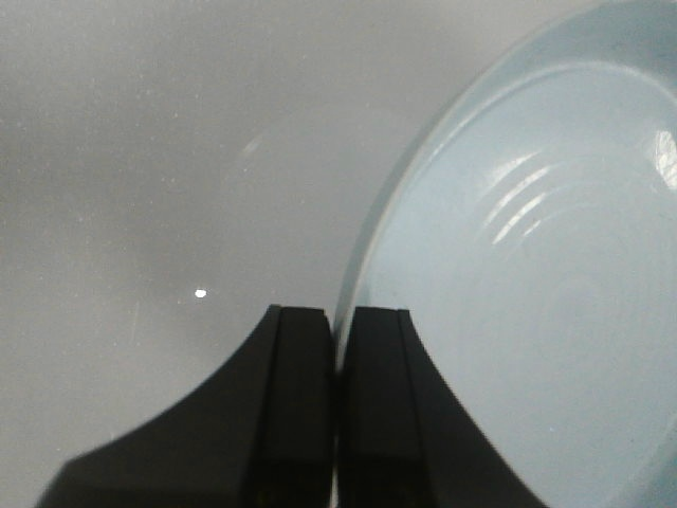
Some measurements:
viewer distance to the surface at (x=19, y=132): 17 cm
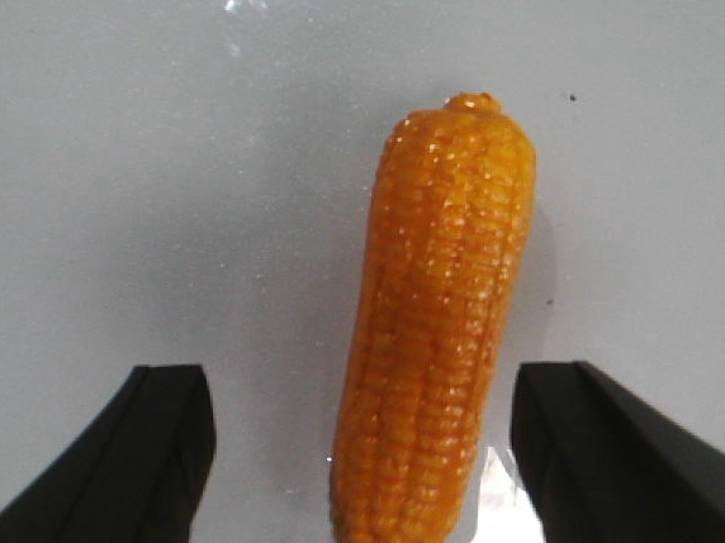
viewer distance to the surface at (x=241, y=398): 20 cm
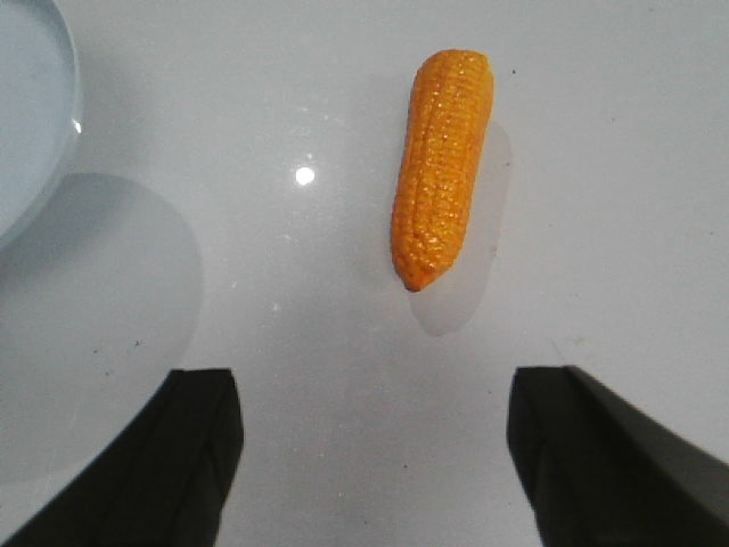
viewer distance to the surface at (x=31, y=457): 29 cm
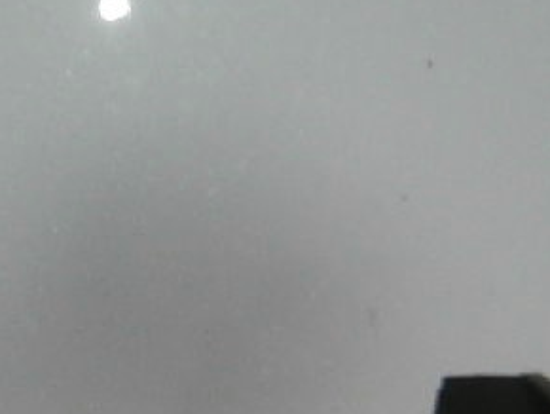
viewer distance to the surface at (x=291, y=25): 42 cm
